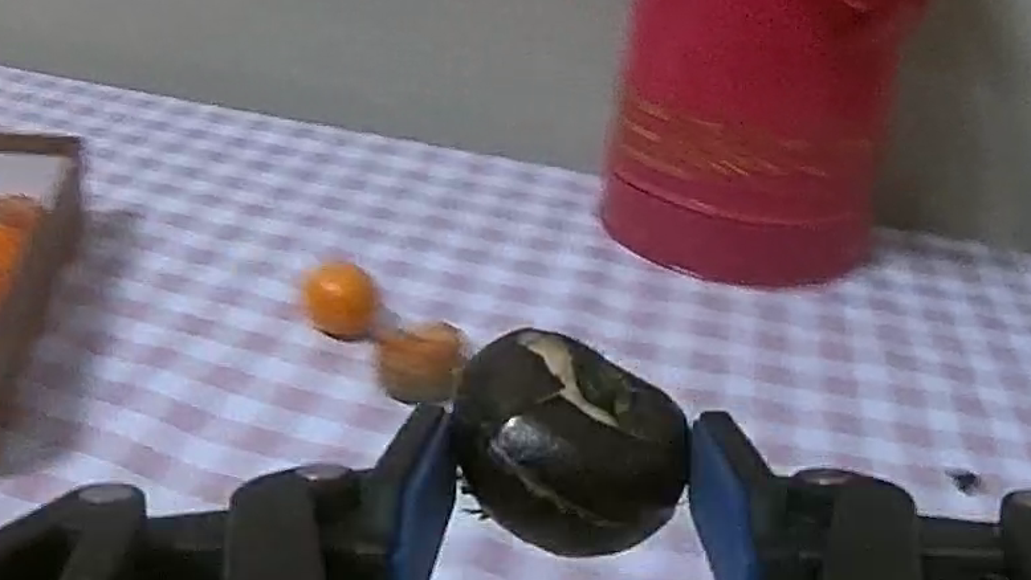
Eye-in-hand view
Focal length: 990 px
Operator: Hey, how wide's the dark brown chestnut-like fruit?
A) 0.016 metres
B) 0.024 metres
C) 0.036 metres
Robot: C)
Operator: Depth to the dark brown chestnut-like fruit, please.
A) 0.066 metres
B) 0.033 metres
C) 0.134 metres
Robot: C)
